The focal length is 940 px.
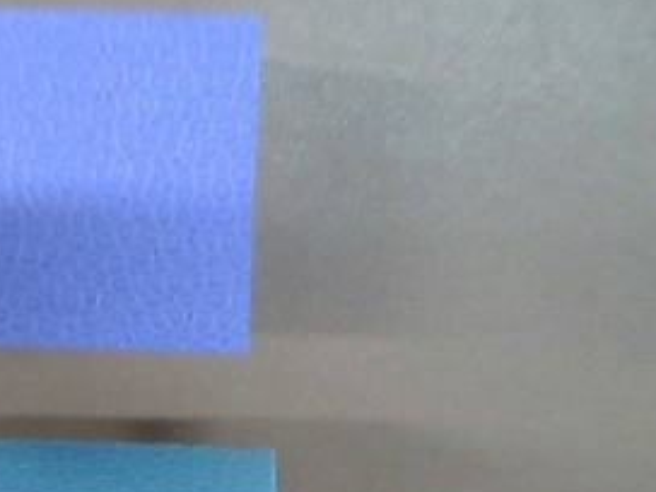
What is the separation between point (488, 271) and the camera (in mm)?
228

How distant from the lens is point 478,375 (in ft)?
0.756

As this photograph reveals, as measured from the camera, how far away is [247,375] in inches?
8.73

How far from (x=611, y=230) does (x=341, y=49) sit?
76mm

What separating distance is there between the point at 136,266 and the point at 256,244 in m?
0.066

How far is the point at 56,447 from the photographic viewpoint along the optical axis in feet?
0.533

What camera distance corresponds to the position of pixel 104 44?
15.0 centimetres

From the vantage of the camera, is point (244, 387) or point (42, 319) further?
point (244, 387)

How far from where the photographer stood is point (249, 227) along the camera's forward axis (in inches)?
6.16

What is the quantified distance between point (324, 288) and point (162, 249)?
0.073 m

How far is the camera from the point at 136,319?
0.514 ft

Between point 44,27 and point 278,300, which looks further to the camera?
point 278,300

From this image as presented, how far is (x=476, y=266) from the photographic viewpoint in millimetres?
228

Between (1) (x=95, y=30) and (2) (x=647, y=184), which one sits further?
(2) (x=647, y=184)

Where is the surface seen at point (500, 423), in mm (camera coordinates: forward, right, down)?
(233, 40, 43)

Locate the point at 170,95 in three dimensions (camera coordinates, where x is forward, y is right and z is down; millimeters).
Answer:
(152, -26, -25)

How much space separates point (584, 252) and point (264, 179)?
77mm

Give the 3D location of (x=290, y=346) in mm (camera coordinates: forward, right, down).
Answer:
(223, -9, 24)

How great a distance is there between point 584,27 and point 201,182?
0.112 m

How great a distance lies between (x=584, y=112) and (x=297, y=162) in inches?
2.61

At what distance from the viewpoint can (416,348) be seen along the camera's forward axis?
0.746 feet
